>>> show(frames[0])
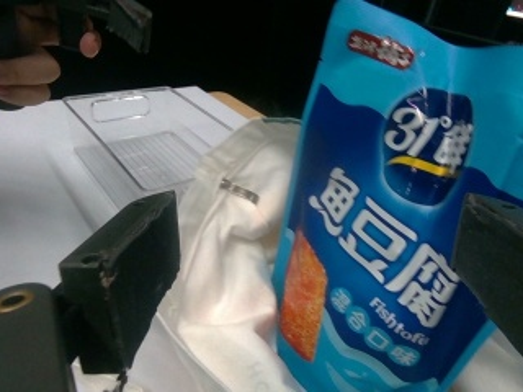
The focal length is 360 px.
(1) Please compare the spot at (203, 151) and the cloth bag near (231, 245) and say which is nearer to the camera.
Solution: The cloth bag near (231, 245)
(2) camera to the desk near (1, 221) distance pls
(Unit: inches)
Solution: Approximately 15.4 inches
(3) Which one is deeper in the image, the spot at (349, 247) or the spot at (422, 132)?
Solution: The spot at (349, 247)
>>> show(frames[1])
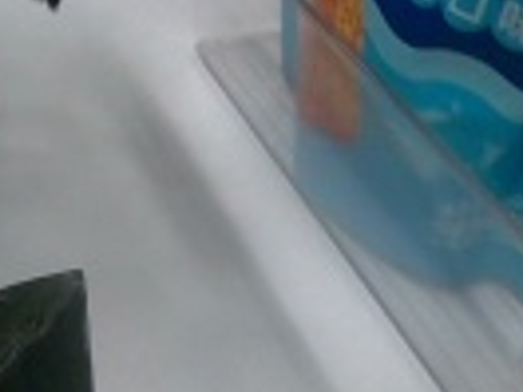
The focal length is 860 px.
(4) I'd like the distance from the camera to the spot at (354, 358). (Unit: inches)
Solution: Approximately 10.4 inches
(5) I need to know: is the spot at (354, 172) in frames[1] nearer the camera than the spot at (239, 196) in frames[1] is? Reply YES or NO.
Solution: YES
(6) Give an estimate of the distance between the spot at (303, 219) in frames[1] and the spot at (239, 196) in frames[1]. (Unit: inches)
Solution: Approximately 1.1 inches
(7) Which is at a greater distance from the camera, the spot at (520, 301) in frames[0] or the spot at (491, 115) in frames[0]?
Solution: The spot at (491, 115) in frames[0]
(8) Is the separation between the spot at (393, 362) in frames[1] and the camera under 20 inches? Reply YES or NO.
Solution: YES
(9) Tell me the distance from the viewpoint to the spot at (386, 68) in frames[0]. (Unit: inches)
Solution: Approximately 7.6 inches
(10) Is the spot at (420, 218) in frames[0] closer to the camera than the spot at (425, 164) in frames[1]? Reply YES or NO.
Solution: YES
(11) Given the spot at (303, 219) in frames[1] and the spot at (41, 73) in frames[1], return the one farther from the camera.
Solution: The spot at (41, 73) in frames[1]
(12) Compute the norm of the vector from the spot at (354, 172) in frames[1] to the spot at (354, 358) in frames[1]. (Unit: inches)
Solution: Approximately 2.4 inches
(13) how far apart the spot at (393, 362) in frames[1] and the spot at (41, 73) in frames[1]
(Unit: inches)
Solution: Approximately 8.5 inches
